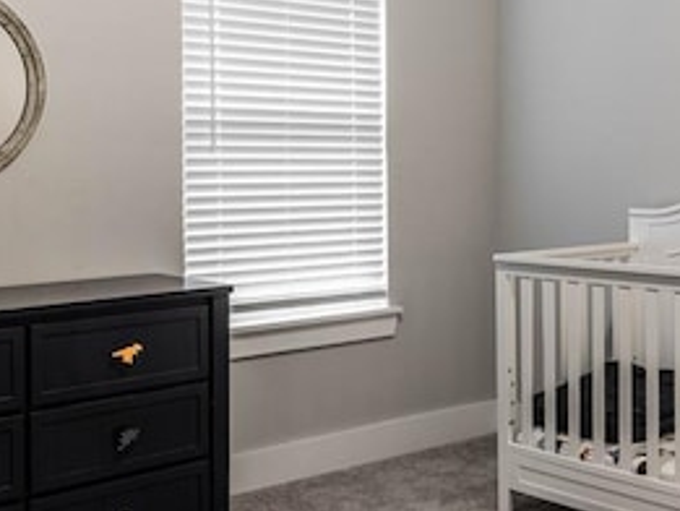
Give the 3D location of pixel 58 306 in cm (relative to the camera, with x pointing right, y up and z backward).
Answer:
(-74, -13, -298)

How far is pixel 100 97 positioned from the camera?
3501 mm

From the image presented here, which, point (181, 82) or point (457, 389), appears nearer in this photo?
point (181, 82)

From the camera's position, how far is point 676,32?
3.80m

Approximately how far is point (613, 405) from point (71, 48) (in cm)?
201

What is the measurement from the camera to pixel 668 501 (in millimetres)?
3049

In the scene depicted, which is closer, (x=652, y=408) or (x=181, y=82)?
(x=652, y=408)

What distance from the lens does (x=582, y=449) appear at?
3328mm

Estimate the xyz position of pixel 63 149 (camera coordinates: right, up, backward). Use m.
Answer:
(-0.85, 0.33, -3.45)

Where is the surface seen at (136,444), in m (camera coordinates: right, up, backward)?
(-0.56, -0.52, -3.17)

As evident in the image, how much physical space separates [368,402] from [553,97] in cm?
139

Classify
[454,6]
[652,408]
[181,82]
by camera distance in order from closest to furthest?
[652,408]
[181,82]
[454,6]

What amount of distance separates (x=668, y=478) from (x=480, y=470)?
109 cm

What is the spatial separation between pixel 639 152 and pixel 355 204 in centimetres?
107

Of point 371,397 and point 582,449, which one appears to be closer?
point 582,449

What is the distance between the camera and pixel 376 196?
13.8 feet

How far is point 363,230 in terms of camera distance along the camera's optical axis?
164 inches

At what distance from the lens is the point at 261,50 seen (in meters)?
3.83

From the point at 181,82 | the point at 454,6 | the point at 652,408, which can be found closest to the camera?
the point at 652,408

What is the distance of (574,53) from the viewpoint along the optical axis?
13.7ft

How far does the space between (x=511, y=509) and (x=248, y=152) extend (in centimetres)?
148

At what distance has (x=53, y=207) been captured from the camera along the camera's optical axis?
3439mm

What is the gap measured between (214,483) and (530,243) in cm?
175
